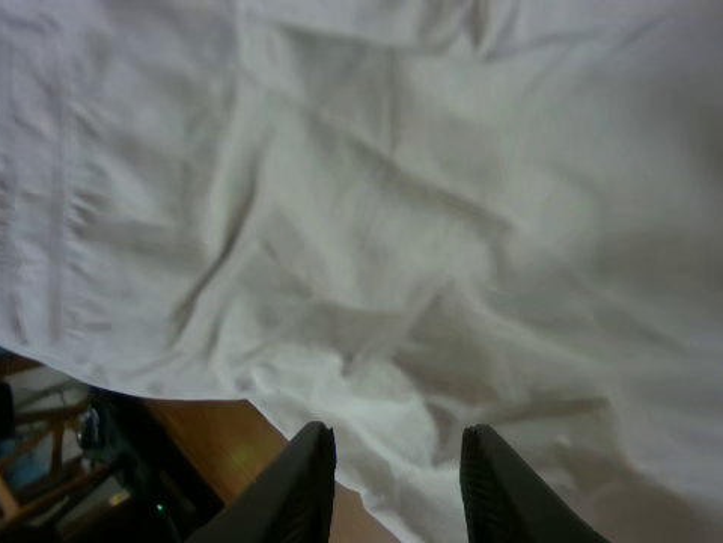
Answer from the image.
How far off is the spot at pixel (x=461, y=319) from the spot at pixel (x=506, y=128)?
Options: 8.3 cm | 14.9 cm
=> 8.3 cm
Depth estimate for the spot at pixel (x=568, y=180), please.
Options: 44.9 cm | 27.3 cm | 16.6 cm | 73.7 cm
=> 16.6 cm
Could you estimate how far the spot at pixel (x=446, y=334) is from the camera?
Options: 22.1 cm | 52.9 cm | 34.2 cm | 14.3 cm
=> 22.1 cm
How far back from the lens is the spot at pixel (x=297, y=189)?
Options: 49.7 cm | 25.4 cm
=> 25.4 cm
